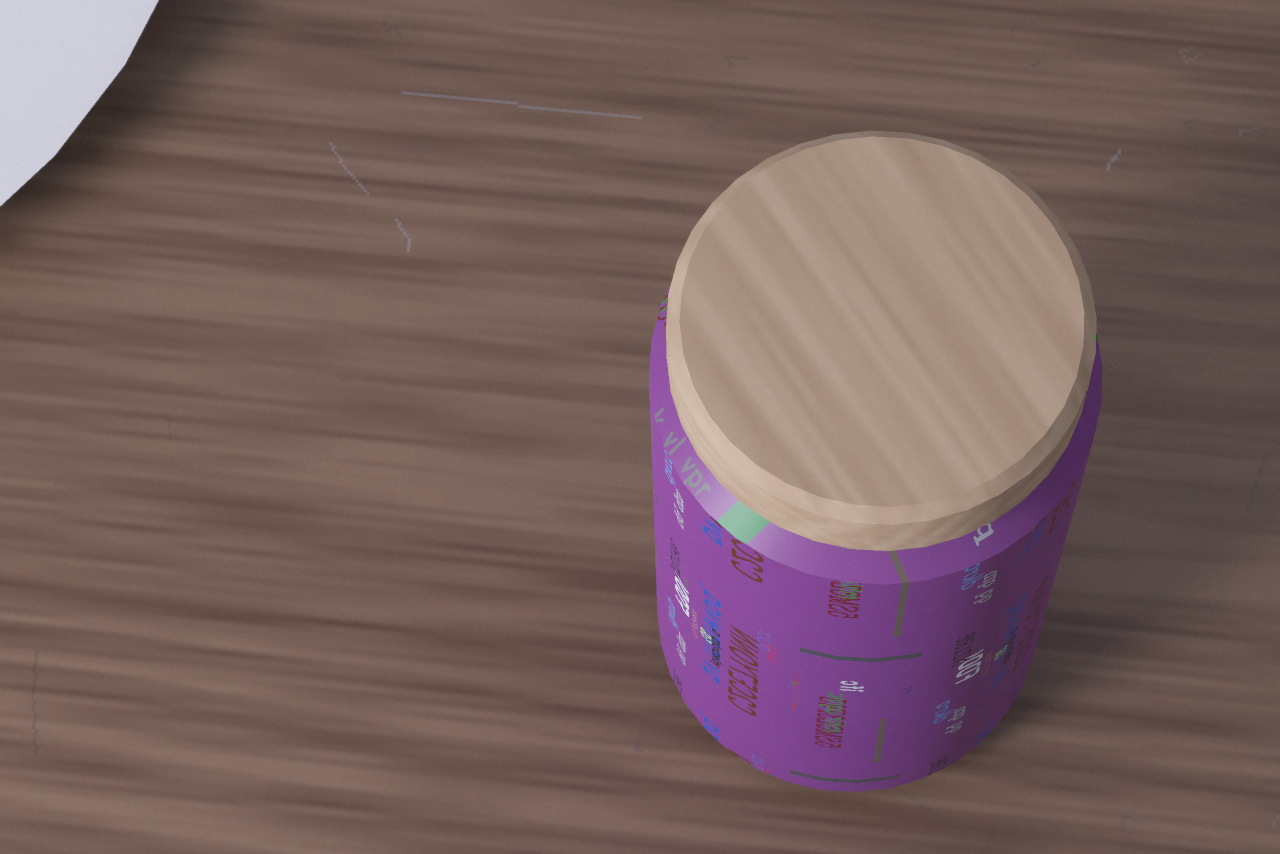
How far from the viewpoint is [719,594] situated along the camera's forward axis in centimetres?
55.4

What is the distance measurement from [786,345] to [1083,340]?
4.3 centimetres

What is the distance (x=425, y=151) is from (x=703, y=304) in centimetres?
17.4

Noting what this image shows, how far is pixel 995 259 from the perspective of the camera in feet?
1.701

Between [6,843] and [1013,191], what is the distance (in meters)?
0.228

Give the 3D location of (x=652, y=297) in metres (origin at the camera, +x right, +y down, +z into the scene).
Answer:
(0.002, -0.025, 0.666)

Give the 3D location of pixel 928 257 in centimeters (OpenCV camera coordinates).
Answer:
(4.3, -2.5, 51.9)

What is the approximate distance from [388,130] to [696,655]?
14.1 cm

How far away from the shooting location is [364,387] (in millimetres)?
660

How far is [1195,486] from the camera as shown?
650 millimetres

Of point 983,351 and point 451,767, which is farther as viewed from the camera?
point 451,767

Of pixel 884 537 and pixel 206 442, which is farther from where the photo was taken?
pixel 206 442

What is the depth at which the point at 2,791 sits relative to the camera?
632 millimetres

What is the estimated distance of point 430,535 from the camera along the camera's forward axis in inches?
25.54

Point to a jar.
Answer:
(866, 454)

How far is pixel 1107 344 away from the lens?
66.1cm

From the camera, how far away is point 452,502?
2.137 feet

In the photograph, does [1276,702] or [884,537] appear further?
[1276,702]
